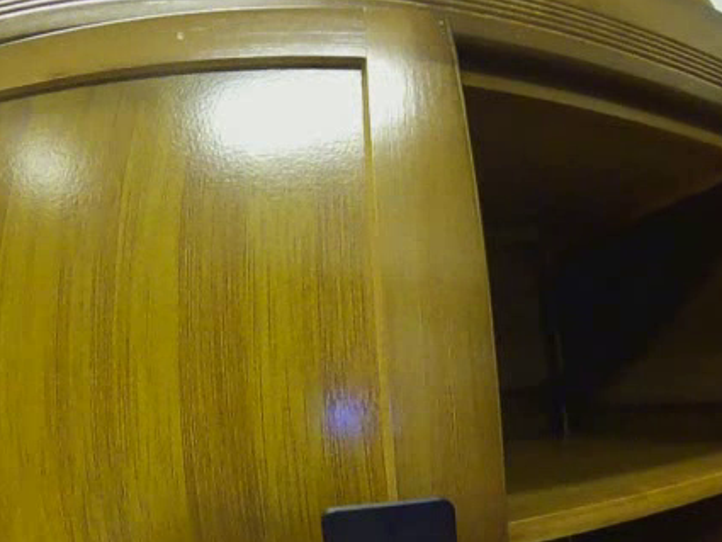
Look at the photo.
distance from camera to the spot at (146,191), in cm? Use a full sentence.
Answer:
From where the picture was taken, the spot at (146,191) is about 16.0 cm away.
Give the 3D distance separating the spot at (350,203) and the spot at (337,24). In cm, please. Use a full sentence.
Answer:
The actual distance between the spot at (350,203) and the spot at (337,24) is close to 9.0 cm.
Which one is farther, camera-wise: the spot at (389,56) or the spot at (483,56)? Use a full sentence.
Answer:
Between the spot at (483,56) and the spot at (389,56), the one that lies farther from the camera is the spot at (483,56).
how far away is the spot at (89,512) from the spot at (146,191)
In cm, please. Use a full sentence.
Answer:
The actual distance between the spot at (146,191) and the spot at (89,512) is close to 11.0 cm.
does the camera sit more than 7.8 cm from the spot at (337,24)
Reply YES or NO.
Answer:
YES.
